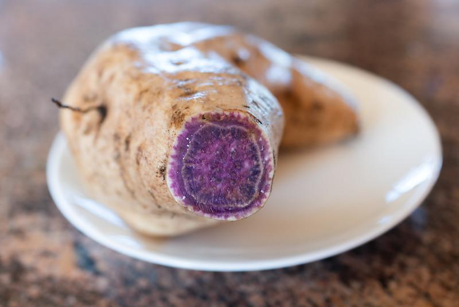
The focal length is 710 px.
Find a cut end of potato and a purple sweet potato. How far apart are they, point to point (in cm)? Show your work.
Cut end of potato: at (221, 165), depth ≈ 27.8 cm
Purple sweet potato: at (171, 134), depth ≈ 28.6 cm
Gap in the image plane ≈ 2.4 cm
Depth gap = 28.6 − 27.8 = 0.8 cm
Distance = √(gap in the image plane² + depth gap²) = √(2.4² + 0.8²) = 2.5 cm
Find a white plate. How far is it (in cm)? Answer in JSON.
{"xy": [299, 193], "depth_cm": 38.0}
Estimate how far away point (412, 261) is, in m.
0.339
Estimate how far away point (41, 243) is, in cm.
36.7
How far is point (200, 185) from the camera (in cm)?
28.0
